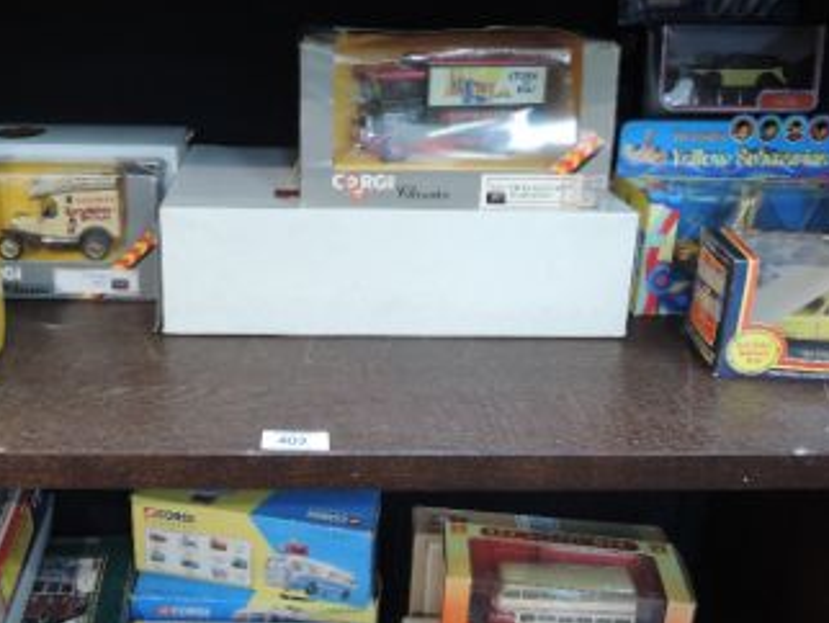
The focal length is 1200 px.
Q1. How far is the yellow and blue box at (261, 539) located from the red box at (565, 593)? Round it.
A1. 22 cm

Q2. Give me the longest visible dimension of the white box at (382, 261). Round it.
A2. 29 cm

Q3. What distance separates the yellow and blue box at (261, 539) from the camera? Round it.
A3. 84 cm

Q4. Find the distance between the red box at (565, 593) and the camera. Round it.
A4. 84 cm

